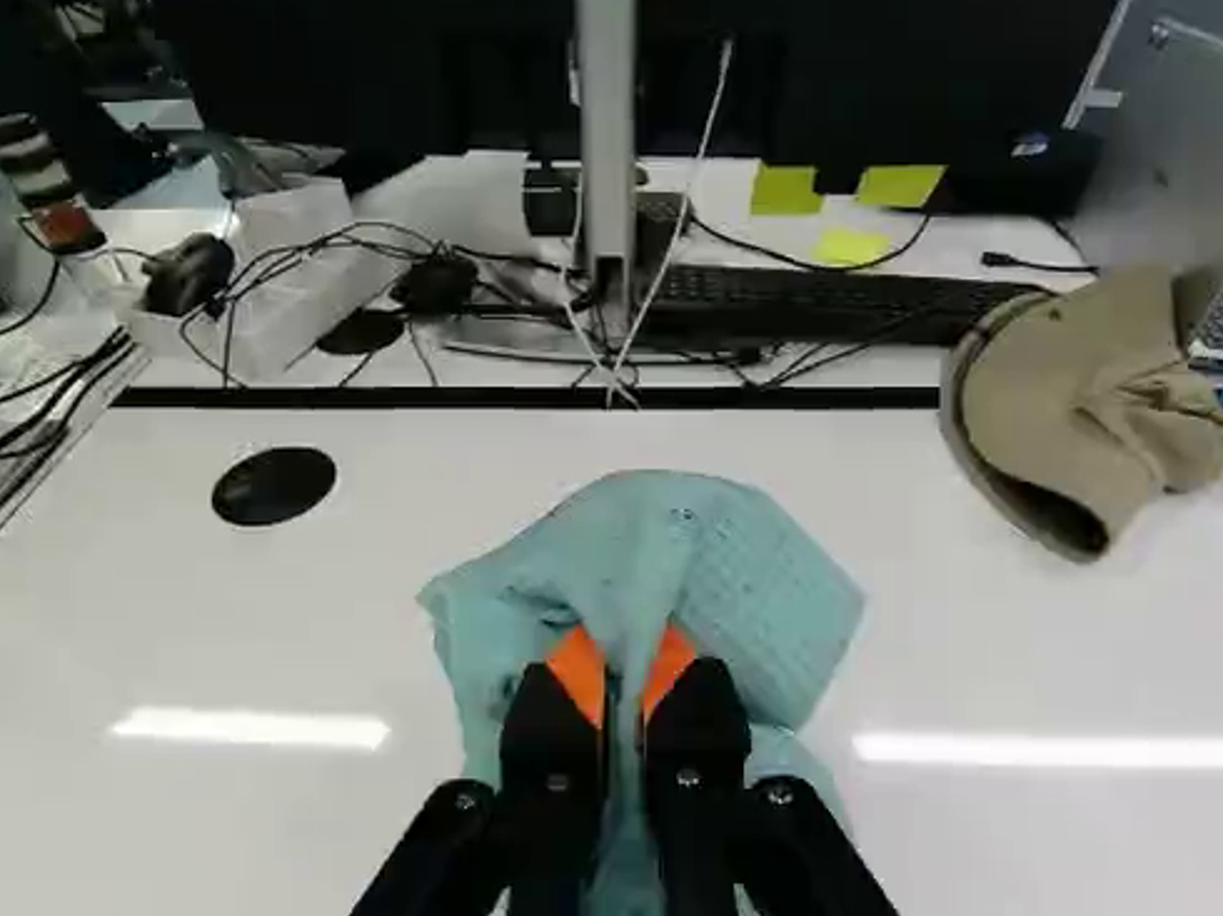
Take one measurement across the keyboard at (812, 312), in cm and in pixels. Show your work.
Physical size ≈ 30.6 cm
Opposite edges: (653, 305), (977, 321)
Size in the image = √((977 − 653)² + (321 − 305)²) = 324 px
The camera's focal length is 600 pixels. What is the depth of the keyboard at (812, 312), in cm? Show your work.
Depth = focal length × physical size / size in the image = 600 × 30.6 / 324 = 56.7 cm
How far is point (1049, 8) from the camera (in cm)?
44.7
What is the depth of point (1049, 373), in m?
0.517
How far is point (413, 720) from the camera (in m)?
0.332
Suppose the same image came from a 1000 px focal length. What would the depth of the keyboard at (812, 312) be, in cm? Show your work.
Depth = focal length × physical size / size in the image = 1000 × 30.6 / 324 = 94.4 cm
